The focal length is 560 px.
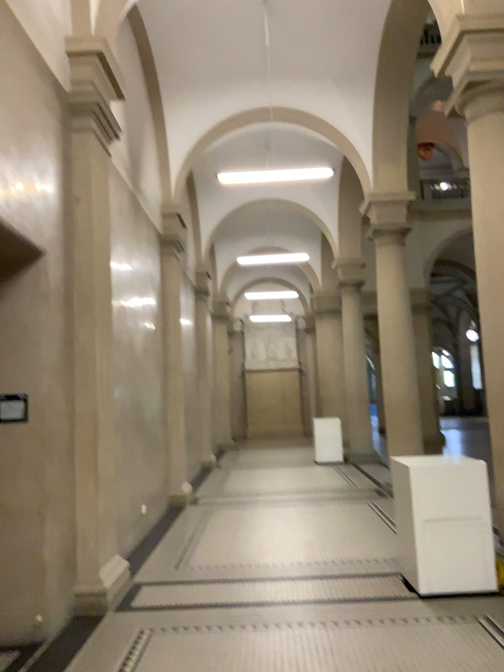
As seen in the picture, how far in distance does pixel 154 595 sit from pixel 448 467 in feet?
8.24

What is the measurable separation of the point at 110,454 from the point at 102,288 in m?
1.43

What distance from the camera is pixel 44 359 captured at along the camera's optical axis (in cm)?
409

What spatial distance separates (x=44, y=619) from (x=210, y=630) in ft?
3.78

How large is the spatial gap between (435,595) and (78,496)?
9.34ft

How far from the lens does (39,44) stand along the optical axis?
410cm

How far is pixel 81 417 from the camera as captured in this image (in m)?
4.54

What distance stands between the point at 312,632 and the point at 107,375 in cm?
259

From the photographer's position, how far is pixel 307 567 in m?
4.79

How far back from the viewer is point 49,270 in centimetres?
418

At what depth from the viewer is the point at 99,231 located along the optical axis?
4945 mm

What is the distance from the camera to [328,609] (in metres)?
4.05

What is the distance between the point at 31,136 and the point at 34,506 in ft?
8.52

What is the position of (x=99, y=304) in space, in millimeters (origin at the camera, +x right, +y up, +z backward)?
(-1315, 254, -4824)

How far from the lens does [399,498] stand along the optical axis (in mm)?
4508

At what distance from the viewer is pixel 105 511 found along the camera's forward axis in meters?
4.73

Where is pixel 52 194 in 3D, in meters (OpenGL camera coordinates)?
(-1.54, 1.07, -4.30)

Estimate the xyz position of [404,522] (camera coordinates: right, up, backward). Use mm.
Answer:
(1200, -1494, -4461)
